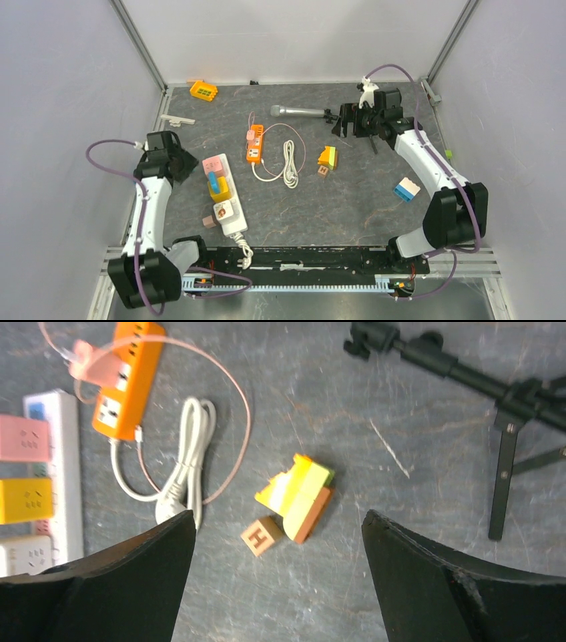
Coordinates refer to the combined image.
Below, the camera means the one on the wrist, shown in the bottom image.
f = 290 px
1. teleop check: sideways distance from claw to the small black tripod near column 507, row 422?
17.2cm to the right
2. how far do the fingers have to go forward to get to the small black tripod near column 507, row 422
~9.0cm
